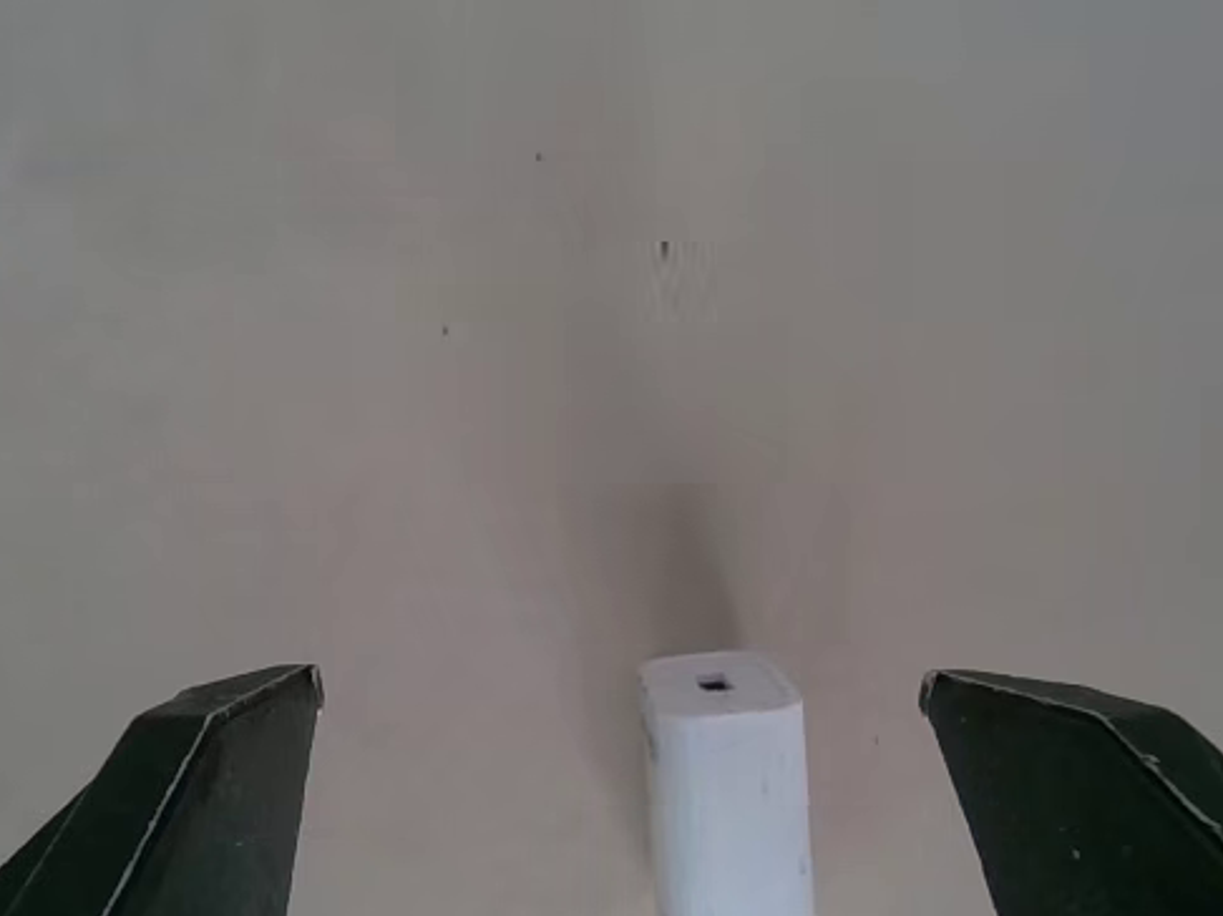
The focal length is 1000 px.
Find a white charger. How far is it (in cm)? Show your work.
Location: (725, 811)
Edge pixels: (653, 849), (809, 838)
Size in the image = sqrt((809 - 653)**2 + (849 - 838)**2) = 156 px
True size ~ 2.3 cm
Distance from the camera = focal length * true size / size in the image = 1000 * 2.3 / 156 = 14.7 cm
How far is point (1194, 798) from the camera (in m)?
0.07
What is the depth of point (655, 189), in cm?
15.9
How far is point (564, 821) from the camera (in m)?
0.18
